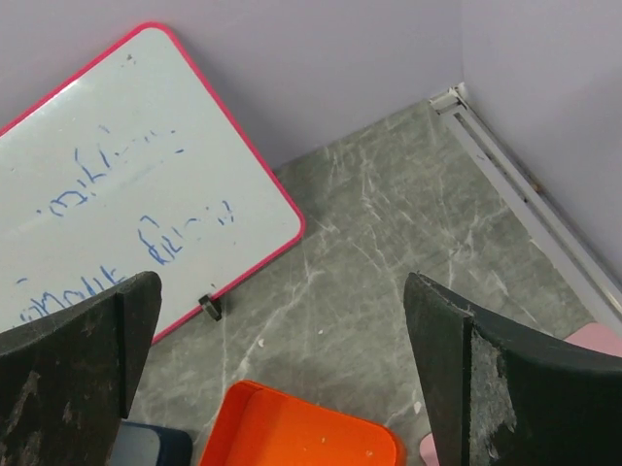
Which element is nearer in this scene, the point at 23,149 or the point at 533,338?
the point at 533,338

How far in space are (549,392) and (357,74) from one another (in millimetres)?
555

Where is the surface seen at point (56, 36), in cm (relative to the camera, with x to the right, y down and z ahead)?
(-26.4, -20.4, 42.4)

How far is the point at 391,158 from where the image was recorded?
594 millimetres

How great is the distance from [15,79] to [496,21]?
0.531 m

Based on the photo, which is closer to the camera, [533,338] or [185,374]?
[533,338]

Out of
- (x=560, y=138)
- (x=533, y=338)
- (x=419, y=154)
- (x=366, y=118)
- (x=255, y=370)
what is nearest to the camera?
(x=533, y=338)

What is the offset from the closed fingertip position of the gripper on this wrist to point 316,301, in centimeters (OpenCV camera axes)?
(1.7, 6.7, 37.4)

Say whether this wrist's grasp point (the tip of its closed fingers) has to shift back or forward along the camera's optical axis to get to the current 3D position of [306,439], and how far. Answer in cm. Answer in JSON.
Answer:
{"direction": "forward", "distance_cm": 29.6}

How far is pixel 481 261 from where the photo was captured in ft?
1.589

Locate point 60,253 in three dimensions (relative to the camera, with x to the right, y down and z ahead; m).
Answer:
(-0.297, 0.025, 0.488)

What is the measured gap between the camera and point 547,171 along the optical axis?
0.506m

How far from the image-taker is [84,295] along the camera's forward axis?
50.5cm

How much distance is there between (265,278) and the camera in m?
0.561

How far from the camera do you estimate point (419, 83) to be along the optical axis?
60.7cm

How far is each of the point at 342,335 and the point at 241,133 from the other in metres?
0.262

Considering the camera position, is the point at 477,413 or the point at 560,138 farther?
the point at 560,138

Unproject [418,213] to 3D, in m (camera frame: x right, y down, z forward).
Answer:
(0.135, -0.025, 0.539)

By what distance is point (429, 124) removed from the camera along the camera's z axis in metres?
0.603

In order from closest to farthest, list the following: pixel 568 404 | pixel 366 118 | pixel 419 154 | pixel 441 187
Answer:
pixel 568 404 < pixel 441 187 < pixel 419 154 < pixel 366 118

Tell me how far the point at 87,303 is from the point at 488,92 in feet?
1.889

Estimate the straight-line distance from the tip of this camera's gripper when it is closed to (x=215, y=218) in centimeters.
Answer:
37.4

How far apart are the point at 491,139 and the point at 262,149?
12.49 inches

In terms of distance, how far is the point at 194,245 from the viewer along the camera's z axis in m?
0.511

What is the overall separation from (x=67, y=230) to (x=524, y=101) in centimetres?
54.8

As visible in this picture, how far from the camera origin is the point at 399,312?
1.593ft

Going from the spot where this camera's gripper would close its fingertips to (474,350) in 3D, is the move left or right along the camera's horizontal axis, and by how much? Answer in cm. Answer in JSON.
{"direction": "right", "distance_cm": 4.6}
